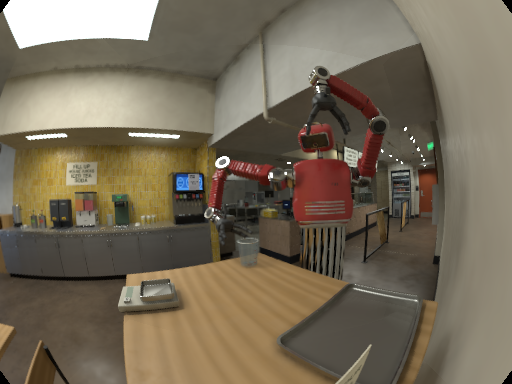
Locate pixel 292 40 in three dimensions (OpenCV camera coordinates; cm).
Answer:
(37.1, -154.0, 145.2)

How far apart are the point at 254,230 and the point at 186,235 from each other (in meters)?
4.13

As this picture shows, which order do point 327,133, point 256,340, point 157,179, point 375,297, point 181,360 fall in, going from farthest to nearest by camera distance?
point 157,179 > point 327,133 > point 375,297 > point 256,340 > point 181,360

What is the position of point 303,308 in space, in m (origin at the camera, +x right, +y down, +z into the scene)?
(0.126, 0.309, 0.422)

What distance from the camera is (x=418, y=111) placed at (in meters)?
1.45

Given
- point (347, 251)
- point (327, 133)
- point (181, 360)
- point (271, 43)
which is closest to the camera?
point (181, 360)

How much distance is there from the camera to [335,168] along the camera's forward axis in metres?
0.93

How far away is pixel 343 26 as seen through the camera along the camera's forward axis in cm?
97.7

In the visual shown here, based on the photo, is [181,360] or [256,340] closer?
[181,360]

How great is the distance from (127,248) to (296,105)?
310.9cm

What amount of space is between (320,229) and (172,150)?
139.66 inches

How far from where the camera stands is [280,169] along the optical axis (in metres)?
1.00

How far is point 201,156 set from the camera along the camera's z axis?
3.60m

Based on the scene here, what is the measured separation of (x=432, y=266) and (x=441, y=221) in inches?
31.02

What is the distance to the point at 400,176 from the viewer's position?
731.5 centimetres

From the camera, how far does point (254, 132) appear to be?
8.537ft

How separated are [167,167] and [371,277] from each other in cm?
421.0

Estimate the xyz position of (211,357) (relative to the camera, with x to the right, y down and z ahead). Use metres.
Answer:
(-0.085, 0.315, 0.252)

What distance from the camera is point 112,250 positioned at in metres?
2.27

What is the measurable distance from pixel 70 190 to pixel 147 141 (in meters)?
1.89

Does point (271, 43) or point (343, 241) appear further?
point (271, 43)

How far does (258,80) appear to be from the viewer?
1956 mm
